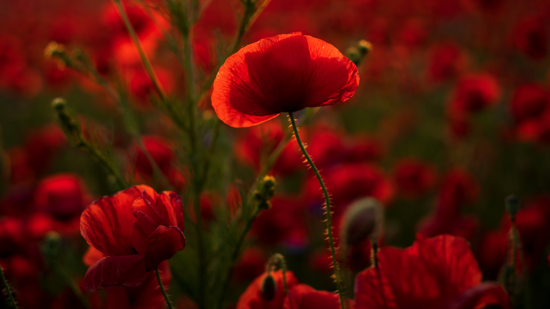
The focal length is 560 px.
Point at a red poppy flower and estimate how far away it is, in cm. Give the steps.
Position in the image: (281, 78)
Edges: (211, 95), (352, 63)
Size in the image = sqrt((352 - 211)**2 + (95 - 63)**2) = 145 px
Physical size ~ 6.7 cm
Depth = focal length * physical size / size in the image = 560 * 6.7 / 145 = 25.9 cm
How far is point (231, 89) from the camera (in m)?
0.263
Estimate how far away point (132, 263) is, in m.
0.245
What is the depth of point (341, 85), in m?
0.258
